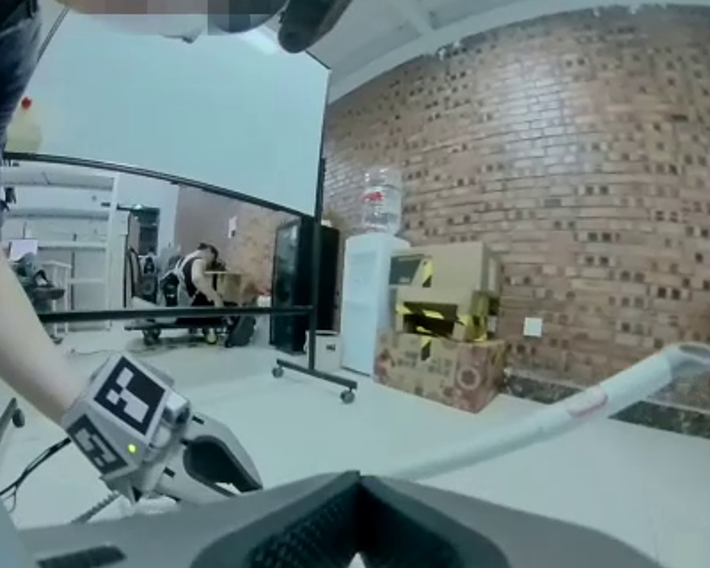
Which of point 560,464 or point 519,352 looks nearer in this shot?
point 560,464

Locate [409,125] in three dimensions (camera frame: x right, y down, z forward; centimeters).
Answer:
(39.1, -119.2, 190.2)

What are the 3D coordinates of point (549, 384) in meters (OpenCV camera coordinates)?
(0.986, 0.469, 1.107)

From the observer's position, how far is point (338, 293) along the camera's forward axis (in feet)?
7.447

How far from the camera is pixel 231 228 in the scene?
3972mm

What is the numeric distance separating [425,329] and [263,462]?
894 mm

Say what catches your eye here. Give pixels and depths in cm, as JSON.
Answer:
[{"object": "brick wall", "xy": [593, 190], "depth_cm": 107.8}]

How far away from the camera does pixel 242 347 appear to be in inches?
84.17

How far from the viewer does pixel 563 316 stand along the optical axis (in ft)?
3.705

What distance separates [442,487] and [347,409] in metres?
0.552

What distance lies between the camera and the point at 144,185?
401.3 centimetres

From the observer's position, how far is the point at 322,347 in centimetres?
151.1

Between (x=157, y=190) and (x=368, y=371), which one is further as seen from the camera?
(x=157, y=190)

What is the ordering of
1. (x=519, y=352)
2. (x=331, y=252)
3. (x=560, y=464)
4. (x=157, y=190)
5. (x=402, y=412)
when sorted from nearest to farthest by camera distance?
(x=560, y=464)
(x=402, y=412)
(x=519, y=352)
(x=331, y=252)
(x=157, y=190)

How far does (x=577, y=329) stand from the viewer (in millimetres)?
1074

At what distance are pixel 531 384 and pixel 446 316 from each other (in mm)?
622

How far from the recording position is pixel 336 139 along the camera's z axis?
97.19 inches

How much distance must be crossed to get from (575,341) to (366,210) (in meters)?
1.366
